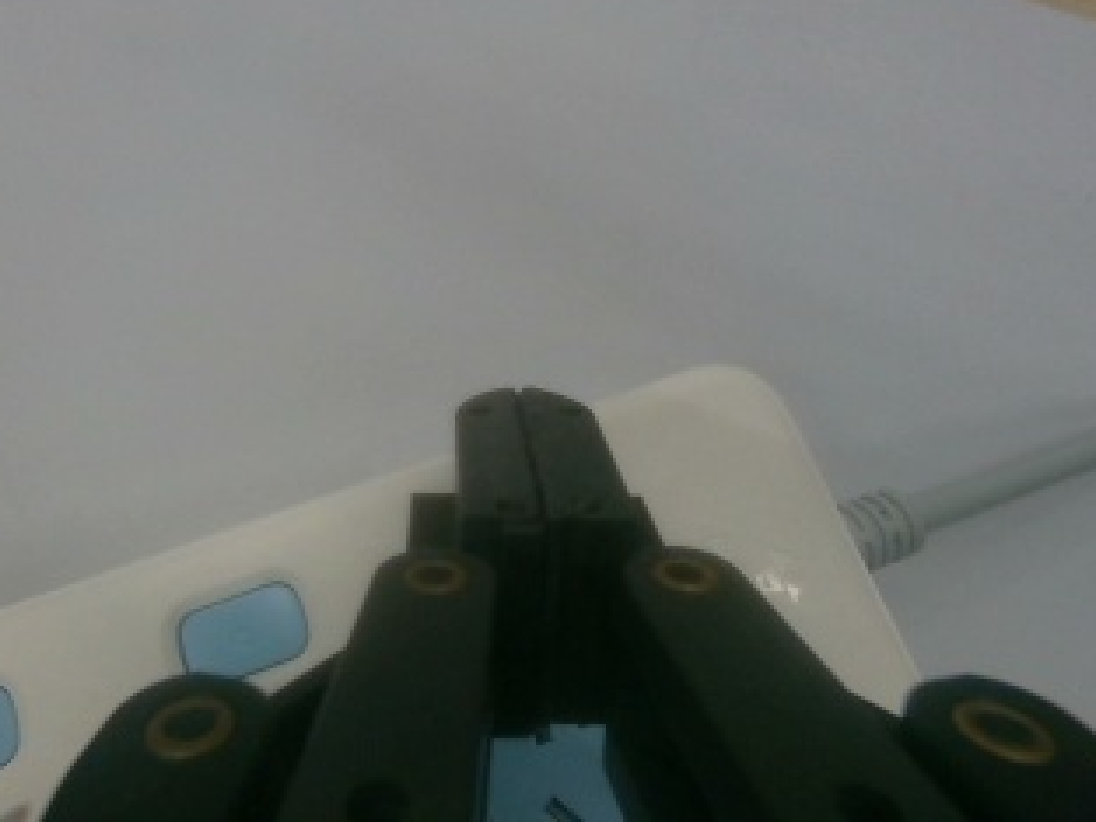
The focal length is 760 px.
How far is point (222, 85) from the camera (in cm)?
17.5
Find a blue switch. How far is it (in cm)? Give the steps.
Location: (243, 627)
Edge pixels: (180, 655), (303, 614)
Size in pixels = √((303 - 180)² + (655 - 614)²) = 130 px
Physical size ≈ 1.9 cm
Depth = focal length · physical size / size in pixels = 760 · 1.9 / 130 = 11.1 cm
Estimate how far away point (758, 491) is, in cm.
12.2
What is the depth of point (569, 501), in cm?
8.2
